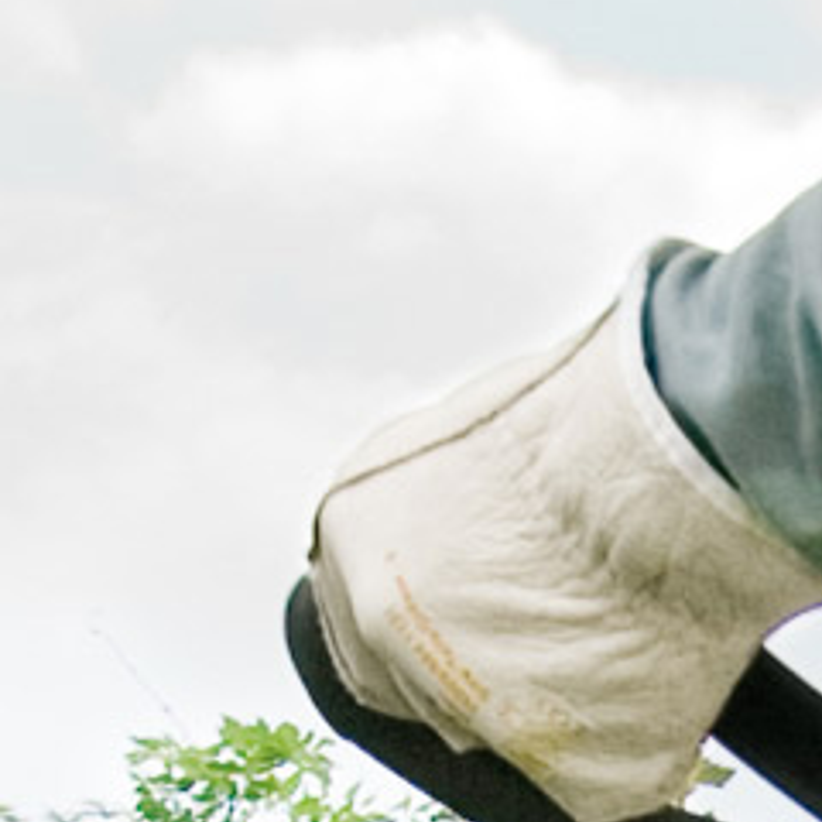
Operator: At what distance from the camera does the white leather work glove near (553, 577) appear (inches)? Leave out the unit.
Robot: 38.6
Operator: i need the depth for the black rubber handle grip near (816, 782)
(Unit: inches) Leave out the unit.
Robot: 45.6
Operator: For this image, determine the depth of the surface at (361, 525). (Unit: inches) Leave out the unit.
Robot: 39.7
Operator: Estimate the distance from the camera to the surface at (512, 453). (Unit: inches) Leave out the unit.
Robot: 39.2
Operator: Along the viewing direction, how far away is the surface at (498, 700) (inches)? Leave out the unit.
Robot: 38.6
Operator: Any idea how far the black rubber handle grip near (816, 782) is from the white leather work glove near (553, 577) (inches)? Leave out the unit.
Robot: 7.6
